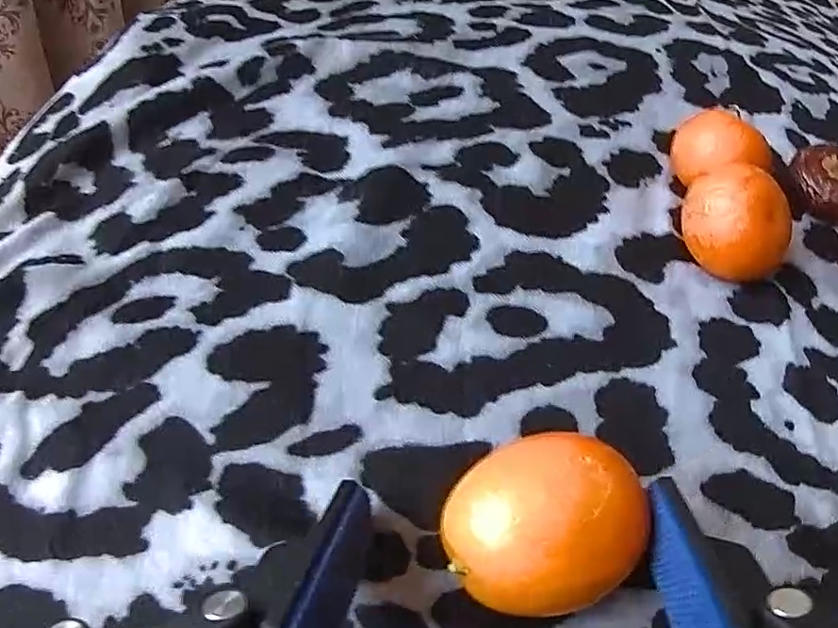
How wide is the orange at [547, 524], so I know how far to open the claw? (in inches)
Probably around 1.5 in.
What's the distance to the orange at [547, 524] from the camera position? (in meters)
0.100 m, roughly.
